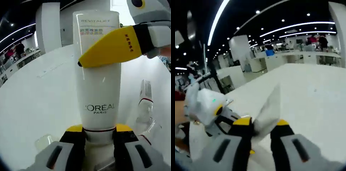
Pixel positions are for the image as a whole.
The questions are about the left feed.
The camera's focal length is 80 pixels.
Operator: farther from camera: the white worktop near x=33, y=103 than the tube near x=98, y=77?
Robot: Yes
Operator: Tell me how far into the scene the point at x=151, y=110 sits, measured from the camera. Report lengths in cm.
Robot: I'd say 9.1 centimetres.
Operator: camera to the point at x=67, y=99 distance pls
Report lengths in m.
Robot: The camera is 0.174 metres from the point at x=67, y=99.
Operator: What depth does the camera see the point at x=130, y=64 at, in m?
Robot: Approximately 0.296 metres.
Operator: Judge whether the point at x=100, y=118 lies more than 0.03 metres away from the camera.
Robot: Yes
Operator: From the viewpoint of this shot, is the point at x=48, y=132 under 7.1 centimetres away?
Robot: No
